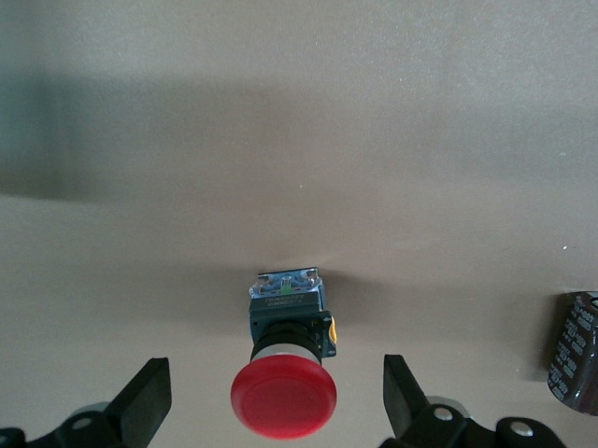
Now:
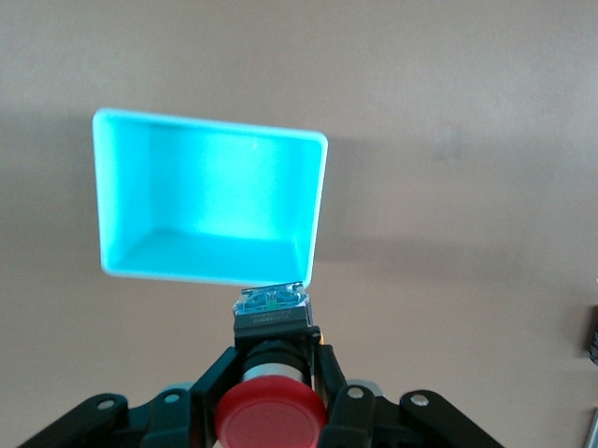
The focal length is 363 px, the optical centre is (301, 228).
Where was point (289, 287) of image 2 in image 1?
moved
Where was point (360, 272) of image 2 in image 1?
[110, 218]
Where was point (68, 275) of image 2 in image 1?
out of view
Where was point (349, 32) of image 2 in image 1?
out of view
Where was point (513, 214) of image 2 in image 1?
[389, 109]
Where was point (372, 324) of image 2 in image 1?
[155, 311]
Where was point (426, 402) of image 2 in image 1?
on the gripper
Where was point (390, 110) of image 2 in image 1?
out of view
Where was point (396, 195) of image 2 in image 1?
[144, 64]
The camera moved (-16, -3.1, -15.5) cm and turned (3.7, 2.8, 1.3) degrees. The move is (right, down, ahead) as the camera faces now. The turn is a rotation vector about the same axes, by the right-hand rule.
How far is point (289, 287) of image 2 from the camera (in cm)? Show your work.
In image 1: it moved, so can't triangulate
Depth ≈ 17.8 cm
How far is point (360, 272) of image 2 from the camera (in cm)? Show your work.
In image 1: (110, 218)
Lens distortion: small
With the camera's turn undone = (110, 218) rotated by (-3.7, -2.8, -1.3) degrees = (87, 246)
Disparity in x = 87 − 360 = -273 px
Pixels from centre = 87 − 301 = -214 px
Depth = (focal length × move right − pixels from centre × move ahead) ÷ disparity = (363 × (-16) − (-214) × (-15.5)) ÷ (-273) = (-5808 − 3317) ÷ (-273) = -9125 ÷ (-273) = 33.4 cm
